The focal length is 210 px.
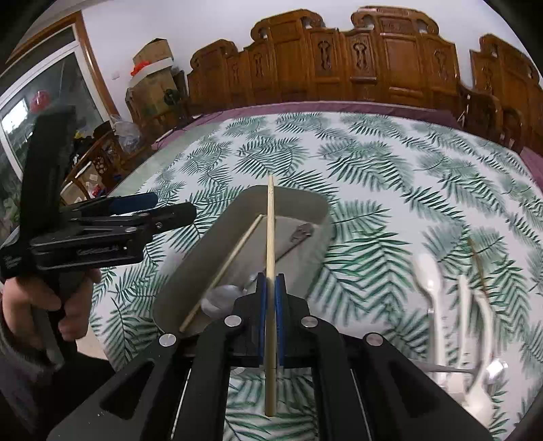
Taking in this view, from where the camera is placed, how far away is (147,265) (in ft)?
0.996

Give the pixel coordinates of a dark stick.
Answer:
(476,257)

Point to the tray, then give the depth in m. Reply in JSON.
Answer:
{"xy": [210, 257], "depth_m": 0.245}

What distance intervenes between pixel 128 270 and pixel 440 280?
45.0 cm

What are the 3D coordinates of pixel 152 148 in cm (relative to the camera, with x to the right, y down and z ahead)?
(-91.0, -62.0, 134.6)

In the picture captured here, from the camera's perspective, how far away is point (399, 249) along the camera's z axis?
21.3 cm

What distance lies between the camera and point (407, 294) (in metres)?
0.175

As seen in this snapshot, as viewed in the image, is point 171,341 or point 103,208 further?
point 103,208

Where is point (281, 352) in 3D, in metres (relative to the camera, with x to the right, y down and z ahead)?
(0.004, 0.045, 0.067)

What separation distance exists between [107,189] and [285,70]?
1350mm

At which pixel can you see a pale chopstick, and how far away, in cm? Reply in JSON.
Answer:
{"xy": [270, 237], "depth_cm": 14.8}

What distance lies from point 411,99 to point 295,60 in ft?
2.442

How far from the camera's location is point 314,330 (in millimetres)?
74

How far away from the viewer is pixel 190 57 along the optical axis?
1.329 m

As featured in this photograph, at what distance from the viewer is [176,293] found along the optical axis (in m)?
0.205

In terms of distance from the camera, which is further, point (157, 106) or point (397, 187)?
point (157, 106)

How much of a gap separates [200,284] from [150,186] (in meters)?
0.441

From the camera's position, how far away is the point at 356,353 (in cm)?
6.4

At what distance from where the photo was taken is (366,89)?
0.900m

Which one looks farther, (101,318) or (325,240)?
(101,318)
